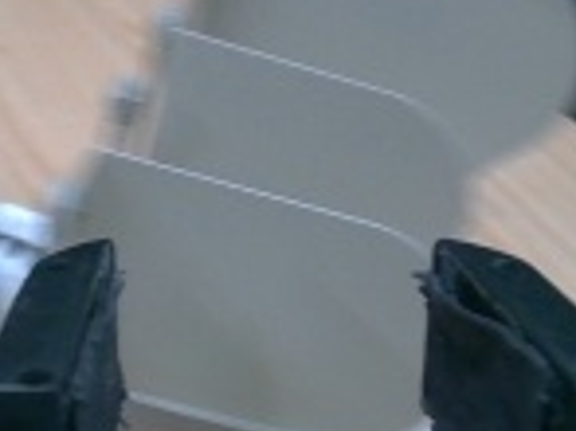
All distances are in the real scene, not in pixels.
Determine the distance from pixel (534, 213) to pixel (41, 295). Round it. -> 43 centimeters.
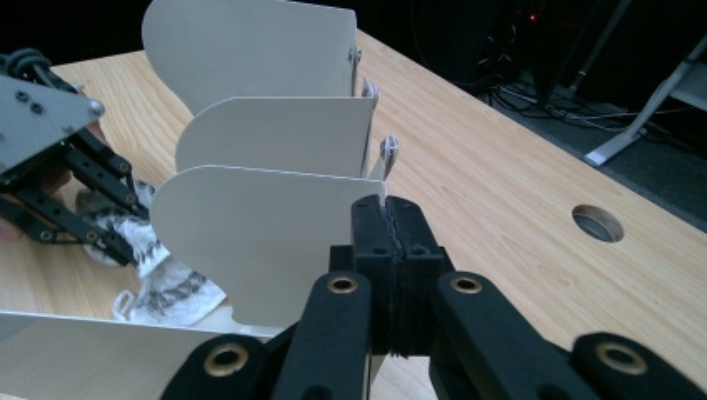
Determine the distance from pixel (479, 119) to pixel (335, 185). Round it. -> 41 centimeters.
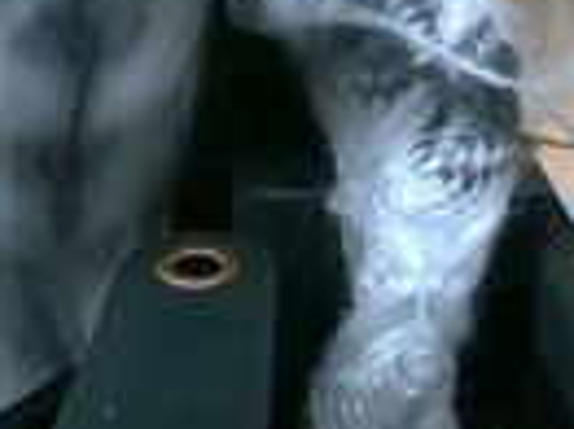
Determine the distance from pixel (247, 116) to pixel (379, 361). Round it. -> 3 centimeters.
